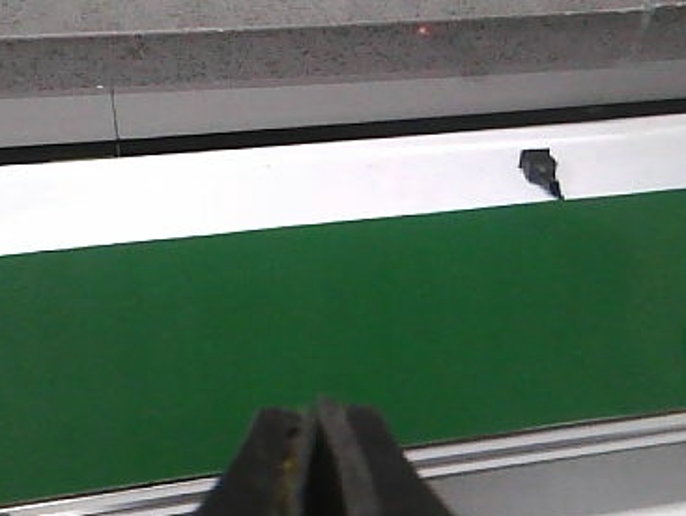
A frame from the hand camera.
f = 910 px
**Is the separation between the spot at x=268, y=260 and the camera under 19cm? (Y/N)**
N.

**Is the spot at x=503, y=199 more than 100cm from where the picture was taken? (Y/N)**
N.

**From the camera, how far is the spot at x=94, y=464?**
36.2cm.

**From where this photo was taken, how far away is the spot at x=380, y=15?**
61.0cm.

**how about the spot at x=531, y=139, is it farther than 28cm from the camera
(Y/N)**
Y.

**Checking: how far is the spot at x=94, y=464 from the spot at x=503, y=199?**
35.7cm.

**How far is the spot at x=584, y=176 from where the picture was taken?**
65.0cm.

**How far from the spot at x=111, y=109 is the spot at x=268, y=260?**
22.4cm.

